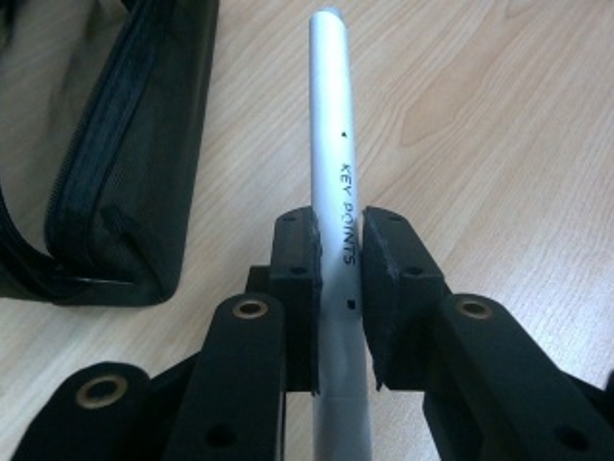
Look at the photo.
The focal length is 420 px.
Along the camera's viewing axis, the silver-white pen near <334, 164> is 11cm out.
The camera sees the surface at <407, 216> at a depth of 19cm.
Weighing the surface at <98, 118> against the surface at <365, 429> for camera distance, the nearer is the surface at <365, 429>.
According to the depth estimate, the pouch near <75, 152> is 12cm from the camera.
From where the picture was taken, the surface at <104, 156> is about 12cm away.
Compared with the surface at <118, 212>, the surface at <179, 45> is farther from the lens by 3cm.
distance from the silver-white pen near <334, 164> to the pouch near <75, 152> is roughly 8cm
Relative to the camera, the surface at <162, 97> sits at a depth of 14cm.
